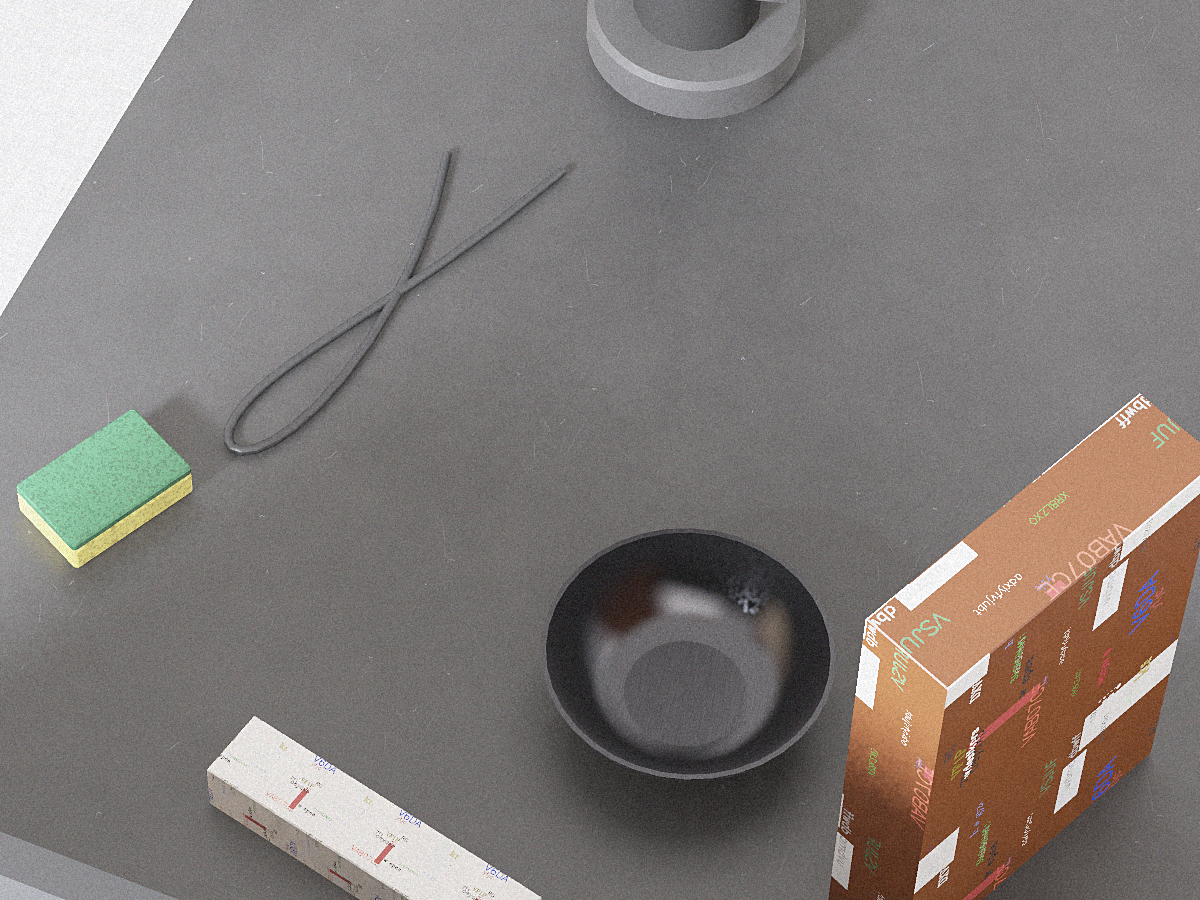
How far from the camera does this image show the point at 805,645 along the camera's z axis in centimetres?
251.7

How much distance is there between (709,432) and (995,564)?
423mm

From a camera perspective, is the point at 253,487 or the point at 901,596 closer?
the point at 901,596

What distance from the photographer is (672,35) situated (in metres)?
2.744

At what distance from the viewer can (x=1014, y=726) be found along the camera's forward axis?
2307 millimetres

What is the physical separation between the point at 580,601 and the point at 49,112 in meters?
1.426

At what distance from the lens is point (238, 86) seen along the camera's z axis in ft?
9.092

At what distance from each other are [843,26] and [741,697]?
0.499 m

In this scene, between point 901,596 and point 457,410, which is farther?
point 457,410

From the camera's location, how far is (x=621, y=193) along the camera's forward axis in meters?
2.731

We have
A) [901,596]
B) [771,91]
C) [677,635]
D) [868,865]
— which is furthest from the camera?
[771,91]

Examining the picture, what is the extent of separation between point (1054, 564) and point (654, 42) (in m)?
0.631

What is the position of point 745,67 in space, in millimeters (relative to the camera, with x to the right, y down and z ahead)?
(89, -233, 2744)

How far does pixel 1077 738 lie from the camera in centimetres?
239.9

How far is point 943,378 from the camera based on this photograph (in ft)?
8.722

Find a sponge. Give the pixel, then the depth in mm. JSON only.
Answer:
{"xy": [104, 488], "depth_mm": 2571}

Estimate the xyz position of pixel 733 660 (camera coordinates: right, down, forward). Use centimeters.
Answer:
(7.5, 11.9, 253.9)

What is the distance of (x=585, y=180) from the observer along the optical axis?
2.736 metres
